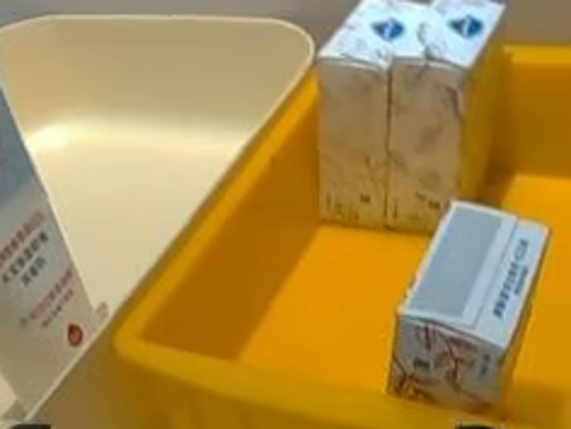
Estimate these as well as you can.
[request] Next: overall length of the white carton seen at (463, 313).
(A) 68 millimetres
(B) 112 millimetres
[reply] A
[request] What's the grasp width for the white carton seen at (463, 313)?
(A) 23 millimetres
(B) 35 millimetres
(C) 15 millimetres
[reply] B
